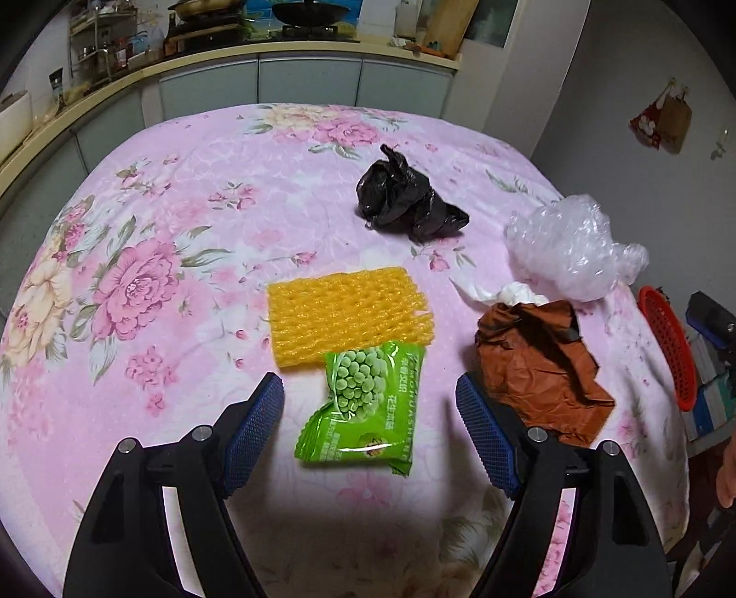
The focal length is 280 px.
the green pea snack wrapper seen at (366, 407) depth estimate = 0.105 m
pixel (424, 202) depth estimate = 0.179 m
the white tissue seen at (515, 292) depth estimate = 0.147 m
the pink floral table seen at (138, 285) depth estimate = 0.139 m
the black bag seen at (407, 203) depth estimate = 0.174 m
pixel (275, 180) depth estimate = 0.217 m
